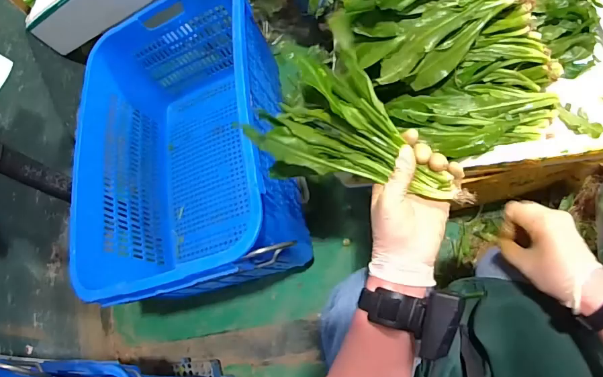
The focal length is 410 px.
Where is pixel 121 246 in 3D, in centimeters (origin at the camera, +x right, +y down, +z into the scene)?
(-37.3, 12.0, 78.2)

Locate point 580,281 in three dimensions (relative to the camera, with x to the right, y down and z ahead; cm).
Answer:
(25.3, 9.4, 31.4)

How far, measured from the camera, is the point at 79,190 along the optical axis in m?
0.725

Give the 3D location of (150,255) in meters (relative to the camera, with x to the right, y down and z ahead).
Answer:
(-0.339, 0.149, 0.863)

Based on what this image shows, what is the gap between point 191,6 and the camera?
0.834m

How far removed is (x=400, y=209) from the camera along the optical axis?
392 millimetres

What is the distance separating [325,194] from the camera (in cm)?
88.4

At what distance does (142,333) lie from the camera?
105.8cm

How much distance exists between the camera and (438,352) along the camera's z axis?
1.169ft

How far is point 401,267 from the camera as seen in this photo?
38.4cm

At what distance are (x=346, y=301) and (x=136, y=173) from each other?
0.635 metres

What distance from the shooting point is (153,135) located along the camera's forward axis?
99.0cm

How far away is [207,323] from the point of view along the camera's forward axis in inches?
39.08
